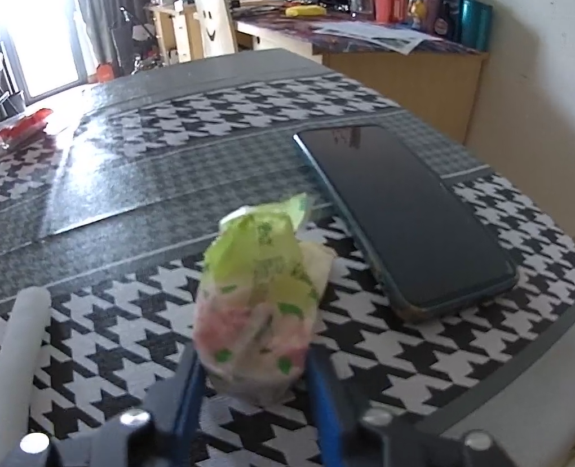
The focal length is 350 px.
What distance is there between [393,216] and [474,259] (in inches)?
1.91

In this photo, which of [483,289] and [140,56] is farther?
[140,56]

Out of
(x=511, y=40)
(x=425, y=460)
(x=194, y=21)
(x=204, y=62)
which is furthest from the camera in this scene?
(x=194, y=21)

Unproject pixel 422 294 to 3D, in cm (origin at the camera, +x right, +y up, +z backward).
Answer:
(5.8, -2.5, -13.9)

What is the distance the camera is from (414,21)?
32.05 inches

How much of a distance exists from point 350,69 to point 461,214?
510mm

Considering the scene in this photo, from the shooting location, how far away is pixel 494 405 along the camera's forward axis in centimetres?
11.2

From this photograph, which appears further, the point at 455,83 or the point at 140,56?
the point at 140,56

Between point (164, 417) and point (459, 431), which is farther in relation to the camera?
point (459, 431)

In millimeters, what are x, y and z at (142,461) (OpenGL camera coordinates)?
(-32, -51, -61)

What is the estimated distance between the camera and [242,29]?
0.82 metres

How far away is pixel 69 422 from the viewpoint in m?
0.10

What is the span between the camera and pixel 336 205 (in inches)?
7.38

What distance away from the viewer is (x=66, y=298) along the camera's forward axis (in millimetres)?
148

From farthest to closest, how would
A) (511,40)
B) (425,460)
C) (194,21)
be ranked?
(194,21) > (511,40) > (425,460)

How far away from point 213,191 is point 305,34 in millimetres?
575

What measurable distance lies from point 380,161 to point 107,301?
0.18 meters

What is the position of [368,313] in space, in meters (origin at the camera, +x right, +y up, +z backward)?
(0.036, -0.035, -0.147)

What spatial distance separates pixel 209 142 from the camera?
262 mm

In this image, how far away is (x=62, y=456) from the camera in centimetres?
5.6

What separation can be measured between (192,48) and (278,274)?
5.862 feet

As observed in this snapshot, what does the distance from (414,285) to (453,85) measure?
0.86 meters

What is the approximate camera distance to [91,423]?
0.10m
